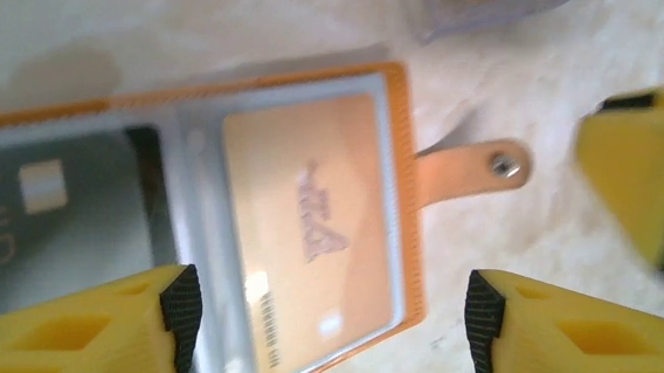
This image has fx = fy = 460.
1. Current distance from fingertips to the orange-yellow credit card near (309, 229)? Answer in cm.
Something like 5.4 cm.
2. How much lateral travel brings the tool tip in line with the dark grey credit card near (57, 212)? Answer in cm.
About 6.6 cm left, I think.
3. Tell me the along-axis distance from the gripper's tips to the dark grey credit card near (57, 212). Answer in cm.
Close to 1.9 cm.
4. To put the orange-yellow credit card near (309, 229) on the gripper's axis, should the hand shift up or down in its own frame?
Go down.
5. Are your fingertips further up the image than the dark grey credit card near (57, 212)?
No.
